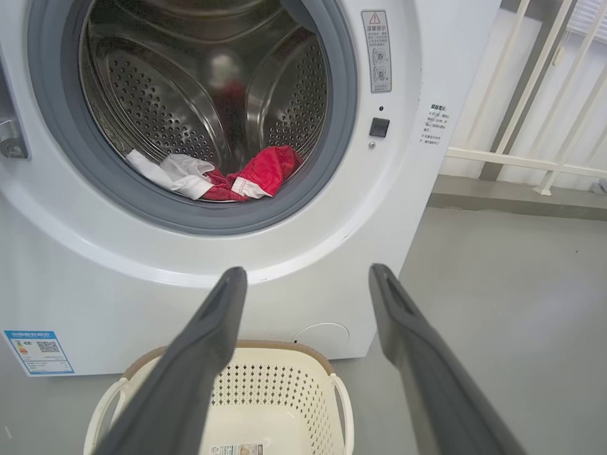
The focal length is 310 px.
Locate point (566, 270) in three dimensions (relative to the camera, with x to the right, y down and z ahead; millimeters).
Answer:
(998, 161, 1087)

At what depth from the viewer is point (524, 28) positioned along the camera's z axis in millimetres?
1268

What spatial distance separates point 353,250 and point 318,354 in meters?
0.170

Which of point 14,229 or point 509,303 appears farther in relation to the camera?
point 509,303

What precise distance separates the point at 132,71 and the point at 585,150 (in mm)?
2099

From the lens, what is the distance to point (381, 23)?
1.086 ft

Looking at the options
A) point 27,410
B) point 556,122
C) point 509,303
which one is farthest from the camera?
point 556,122

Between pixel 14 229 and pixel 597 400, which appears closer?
pixel 14 229

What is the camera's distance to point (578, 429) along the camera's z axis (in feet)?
1.822

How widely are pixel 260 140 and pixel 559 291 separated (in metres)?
1.074

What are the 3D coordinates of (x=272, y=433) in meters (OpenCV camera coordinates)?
(-0.051, 0.343, 0.491)

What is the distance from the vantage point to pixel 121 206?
39.3 centimetres

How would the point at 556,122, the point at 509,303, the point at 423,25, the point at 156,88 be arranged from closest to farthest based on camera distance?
the point at 423,25, the point at 156,88, the point at 509,303, the point at 556,122

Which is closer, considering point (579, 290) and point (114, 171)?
point (114, 171)

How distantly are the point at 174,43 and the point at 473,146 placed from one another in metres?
1.380

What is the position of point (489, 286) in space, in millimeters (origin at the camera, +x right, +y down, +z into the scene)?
(597, 190, 942)

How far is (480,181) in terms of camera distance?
167.3 centimetres

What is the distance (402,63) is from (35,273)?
20.56 inches

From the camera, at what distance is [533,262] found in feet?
3.626

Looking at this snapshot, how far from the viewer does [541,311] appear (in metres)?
0.862

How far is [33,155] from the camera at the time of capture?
345 millimetres

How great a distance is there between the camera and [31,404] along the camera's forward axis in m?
0.490

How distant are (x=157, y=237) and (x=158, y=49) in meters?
0.423
